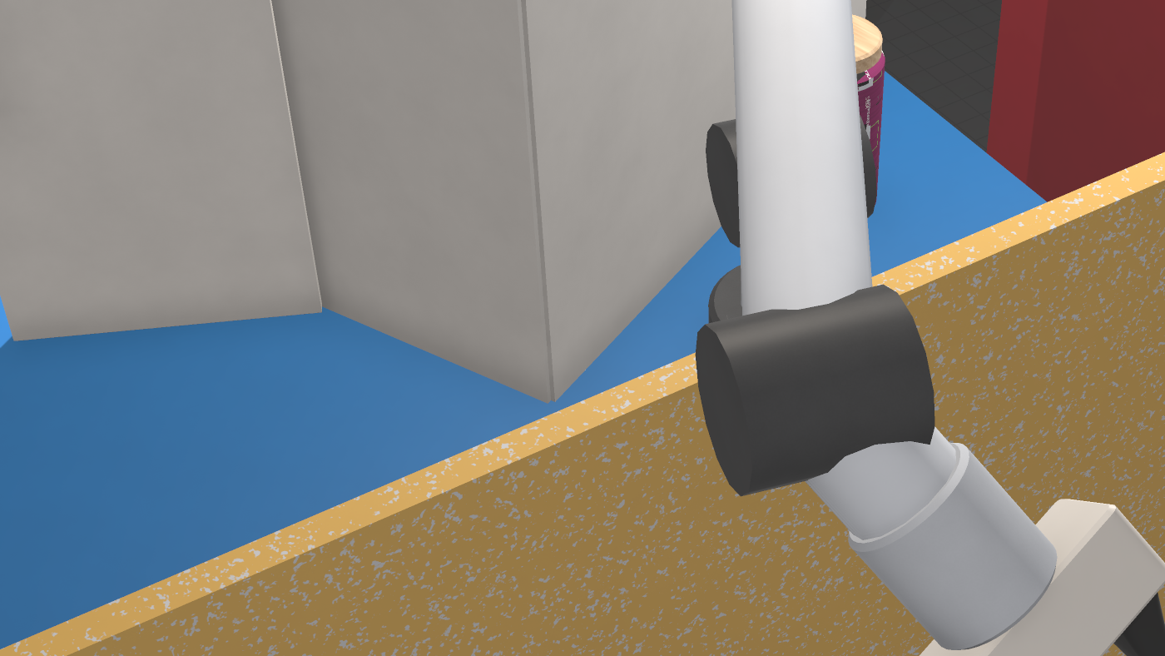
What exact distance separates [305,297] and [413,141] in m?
0.205

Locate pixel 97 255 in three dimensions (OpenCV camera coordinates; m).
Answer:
(-0.345, -0.051, 1.502)

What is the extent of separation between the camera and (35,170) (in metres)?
1.449

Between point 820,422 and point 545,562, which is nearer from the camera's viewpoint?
point 820,422

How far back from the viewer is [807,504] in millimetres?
1198

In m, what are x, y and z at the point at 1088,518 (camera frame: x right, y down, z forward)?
(0.250, 0.094, 1.045)

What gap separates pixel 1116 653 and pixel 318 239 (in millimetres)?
639

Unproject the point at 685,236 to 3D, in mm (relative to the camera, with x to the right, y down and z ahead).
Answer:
(76, -68, 1566)

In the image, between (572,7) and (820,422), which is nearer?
(820,422)

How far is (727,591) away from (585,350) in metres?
0.323

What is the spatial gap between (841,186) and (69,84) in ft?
1.956

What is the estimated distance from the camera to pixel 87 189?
146.3 centimetres

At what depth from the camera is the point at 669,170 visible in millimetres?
1504

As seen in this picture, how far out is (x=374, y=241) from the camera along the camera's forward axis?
148.0cm

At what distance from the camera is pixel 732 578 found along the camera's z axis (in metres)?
1.203

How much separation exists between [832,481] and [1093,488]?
1.326ft

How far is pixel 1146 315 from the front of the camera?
4.148ft

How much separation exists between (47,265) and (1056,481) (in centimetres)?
71.5

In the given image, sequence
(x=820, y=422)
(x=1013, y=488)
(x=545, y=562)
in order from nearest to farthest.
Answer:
(x=820, y=422), (x=545, y=562), (x=1013, y=488)

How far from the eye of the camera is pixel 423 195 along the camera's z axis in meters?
1.418

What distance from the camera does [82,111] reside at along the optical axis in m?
1.421

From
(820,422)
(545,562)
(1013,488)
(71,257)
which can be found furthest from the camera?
(71,257)

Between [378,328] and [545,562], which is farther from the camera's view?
[378,328]
